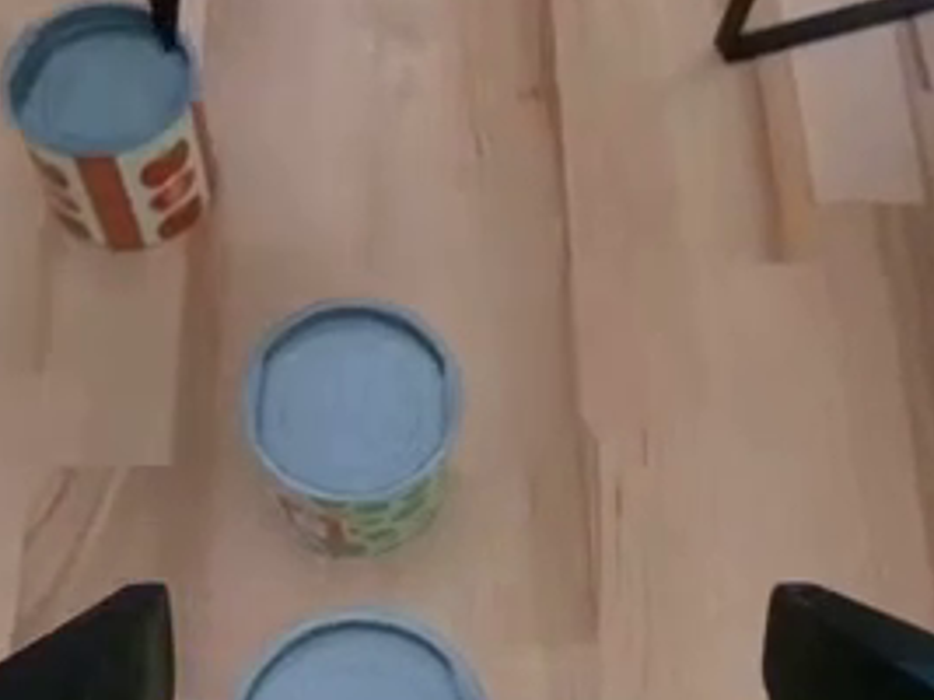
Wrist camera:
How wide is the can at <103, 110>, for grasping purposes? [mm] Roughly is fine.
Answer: 57 millimeters.
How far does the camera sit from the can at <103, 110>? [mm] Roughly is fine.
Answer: 374 millimeters.
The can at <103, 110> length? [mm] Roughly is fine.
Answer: 84 millimeters.
